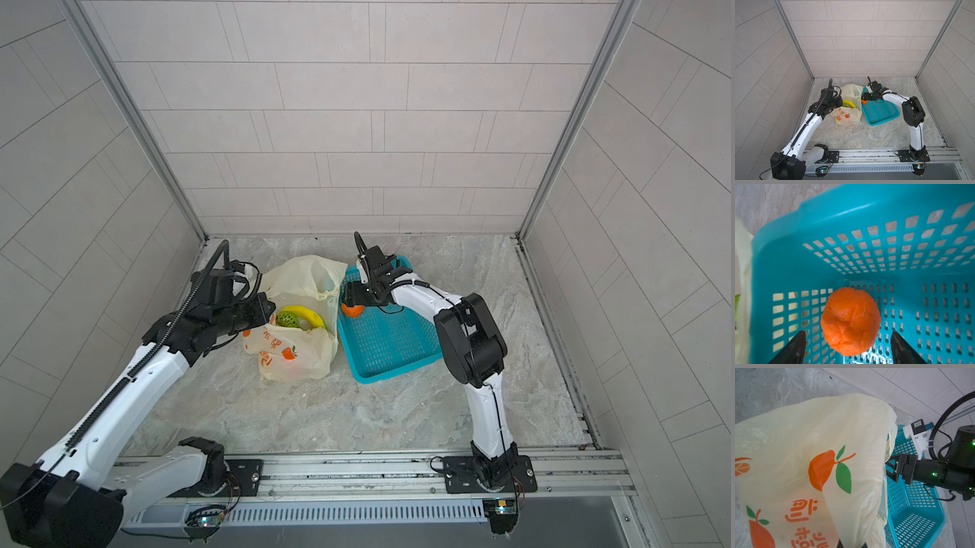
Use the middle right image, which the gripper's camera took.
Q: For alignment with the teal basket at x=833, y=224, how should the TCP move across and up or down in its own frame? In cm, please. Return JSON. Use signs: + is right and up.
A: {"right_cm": -0.8, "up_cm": 8.4}
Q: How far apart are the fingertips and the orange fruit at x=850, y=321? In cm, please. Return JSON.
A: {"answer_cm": 1.4}
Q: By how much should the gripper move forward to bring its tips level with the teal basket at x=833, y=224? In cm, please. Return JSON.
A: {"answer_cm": 0.6}
